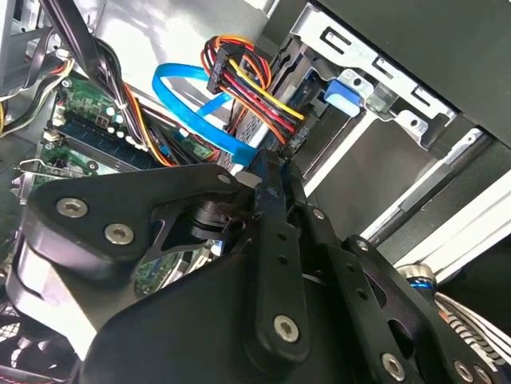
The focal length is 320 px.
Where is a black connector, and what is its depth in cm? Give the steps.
Position in the image: (229, 51)
Opposite edges: (213, 94), (235, 44)
Size in pixels = √((235 − 213)² + (94 − 44)²) = 55 px
True size ≈ 2.6 cm
Depth = focal length × true size / size in pixels = 320 × 2.6 / 55 = 15.1 cm
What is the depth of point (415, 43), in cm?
11.6
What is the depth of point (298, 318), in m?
0.066
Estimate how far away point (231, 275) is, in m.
0.079
